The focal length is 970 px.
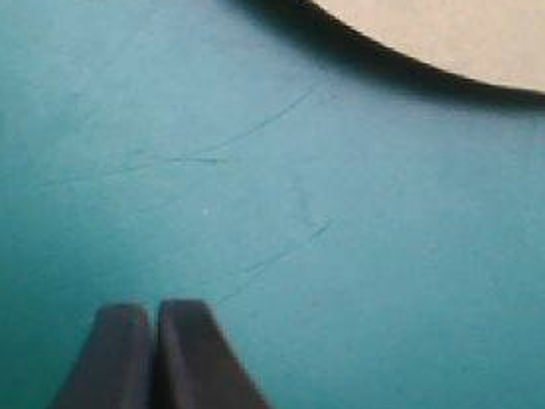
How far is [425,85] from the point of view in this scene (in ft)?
0.646

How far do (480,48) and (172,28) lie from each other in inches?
2.37

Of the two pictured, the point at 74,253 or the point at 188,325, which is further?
the point at 74,253

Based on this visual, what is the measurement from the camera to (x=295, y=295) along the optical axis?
18.8 centimetres

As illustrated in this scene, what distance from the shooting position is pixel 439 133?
0.644ft

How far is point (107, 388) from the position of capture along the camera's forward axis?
9.4cm

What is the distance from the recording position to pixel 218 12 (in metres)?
0.189

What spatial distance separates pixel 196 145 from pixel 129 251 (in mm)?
24

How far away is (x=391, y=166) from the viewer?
0.194 meters

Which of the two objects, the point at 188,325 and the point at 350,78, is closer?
the point at 188,325

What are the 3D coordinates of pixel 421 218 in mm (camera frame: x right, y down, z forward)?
(28, 2, 194)

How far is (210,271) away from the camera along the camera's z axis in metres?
0.185

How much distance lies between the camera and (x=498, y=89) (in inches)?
7.90

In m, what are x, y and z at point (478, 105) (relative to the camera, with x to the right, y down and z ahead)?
(0.040, -0.020, 0.199)

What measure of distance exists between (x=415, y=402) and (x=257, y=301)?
0.034 meters

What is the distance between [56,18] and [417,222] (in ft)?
0.262

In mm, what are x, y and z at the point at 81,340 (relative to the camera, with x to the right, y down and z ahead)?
(-35, 25, 179)

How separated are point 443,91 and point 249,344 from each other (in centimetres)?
6.3

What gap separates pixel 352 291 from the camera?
19.0 centimetres

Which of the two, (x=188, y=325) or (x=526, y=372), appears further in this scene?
(x=526, y=372)

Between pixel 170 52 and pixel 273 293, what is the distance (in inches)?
1.97
